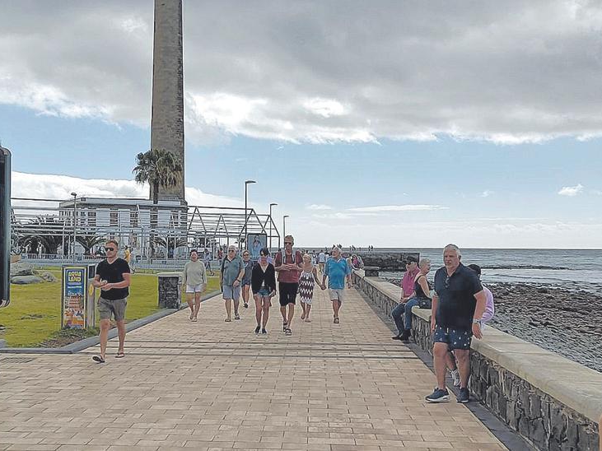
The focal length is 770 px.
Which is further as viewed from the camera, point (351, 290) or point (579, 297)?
point (579, 297)

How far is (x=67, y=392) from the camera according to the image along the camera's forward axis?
7819 mm

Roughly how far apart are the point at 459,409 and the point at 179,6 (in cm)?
6154

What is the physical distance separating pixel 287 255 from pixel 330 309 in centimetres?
671

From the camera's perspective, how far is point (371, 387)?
841 cm

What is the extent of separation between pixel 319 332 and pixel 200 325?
8.24ft

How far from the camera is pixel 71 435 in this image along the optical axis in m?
6.05

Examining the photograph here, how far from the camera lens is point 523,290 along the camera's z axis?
48951 mm

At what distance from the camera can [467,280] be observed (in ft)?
24.0

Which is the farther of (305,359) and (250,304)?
(250,304)

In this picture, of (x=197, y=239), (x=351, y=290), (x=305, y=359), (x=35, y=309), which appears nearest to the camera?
(x=305, y=359)

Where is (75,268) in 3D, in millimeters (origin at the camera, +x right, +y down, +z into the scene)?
(-3835, 735, 12862)

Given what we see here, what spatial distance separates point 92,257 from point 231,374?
30.7 metres

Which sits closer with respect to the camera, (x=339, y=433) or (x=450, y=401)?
(x=339, y=433)

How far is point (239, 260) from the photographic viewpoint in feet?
53.2

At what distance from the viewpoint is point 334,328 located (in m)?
15.0

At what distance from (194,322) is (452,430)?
32.6 feet

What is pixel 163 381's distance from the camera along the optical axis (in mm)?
8548

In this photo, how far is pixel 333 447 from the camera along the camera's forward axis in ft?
19.2

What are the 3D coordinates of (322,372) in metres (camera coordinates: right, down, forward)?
(0.26, 1.81, 9.43)

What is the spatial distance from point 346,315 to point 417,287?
6.56m

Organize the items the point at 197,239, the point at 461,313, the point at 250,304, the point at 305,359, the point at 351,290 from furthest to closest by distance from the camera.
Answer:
the point at 197,239 → the point at 351,290 → the point at 250,304 → the point at 305,359 → the point at 461,313

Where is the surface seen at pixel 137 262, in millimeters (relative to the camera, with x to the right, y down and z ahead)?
(-9309, 2138, 43330)
